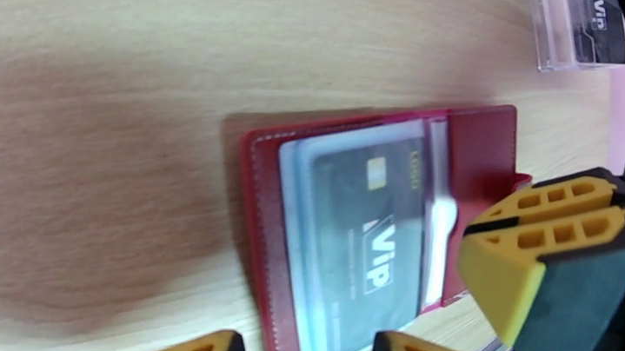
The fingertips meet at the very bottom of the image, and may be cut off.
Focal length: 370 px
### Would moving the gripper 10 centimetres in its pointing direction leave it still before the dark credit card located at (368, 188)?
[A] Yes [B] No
[B]

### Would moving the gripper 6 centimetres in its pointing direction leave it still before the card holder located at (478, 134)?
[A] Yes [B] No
[A]

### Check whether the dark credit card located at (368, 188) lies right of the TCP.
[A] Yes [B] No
[A]

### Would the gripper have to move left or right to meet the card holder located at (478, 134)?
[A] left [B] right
[B]

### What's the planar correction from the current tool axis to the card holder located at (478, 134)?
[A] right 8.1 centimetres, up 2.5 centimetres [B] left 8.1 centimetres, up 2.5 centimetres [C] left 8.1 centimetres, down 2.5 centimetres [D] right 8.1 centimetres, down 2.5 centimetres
[A]

